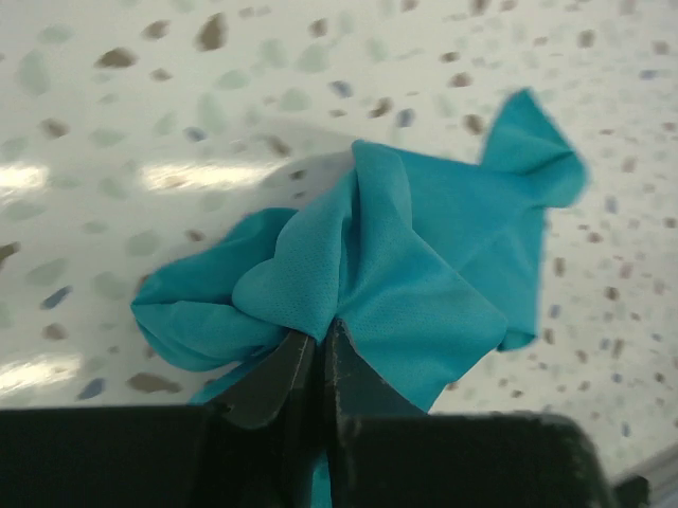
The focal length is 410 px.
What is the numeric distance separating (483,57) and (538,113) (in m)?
0.083

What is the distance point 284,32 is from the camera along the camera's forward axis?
0.292 meters

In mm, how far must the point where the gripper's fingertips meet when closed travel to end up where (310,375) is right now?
57

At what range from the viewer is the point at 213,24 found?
10.62 inches

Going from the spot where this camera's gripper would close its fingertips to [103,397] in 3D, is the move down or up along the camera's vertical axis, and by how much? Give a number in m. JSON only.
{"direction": "down", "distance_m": 0.062}

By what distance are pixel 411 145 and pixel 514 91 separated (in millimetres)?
131

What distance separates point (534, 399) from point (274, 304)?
387mm

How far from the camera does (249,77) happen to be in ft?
0.927

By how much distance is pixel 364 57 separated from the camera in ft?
1.056

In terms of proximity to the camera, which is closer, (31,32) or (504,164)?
(31,32)

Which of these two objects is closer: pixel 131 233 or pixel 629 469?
pixel 131 233

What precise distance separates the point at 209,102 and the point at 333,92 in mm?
93

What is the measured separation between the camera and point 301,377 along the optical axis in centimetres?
9.0

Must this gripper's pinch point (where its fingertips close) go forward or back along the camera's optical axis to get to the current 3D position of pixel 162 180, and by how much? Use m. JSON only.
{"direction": "forward", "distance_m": 0.113}

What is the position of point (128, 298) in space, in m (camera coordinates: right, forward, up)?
(-0.135, 0.255, -0.026)

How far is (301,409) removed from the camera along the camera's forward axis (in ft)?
0.236

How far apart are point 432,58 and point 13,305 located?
34.7 cm

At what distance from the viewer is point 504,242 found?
1.180 feet

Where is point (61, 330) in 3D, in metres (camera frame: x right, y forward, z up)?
(-0.167, 0.241, -0.043)

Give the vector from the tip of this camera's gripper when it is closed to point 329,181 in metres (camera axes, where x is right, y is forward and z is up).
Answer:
(-0.004, 0.164, 0.082)

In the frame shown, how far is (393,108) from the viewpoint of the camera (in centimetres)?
33.5

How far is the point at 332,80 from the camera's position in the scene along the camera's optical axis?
1.017 feet

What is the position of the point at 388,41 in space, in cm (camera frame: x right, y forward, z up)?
(3.4, 33.0, 17.4)

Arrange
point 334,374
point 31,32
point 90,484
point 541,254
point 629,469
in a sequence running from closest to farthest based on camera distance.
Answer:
point 90,484, point 334,374, point 31,32, point 541,254, point 629,469

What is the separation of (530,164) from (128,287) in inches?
13.85

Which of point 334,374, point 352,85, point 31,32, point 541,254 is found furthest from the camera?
point 541,254

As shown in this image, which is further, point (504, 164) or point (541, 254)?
point (541, 254)
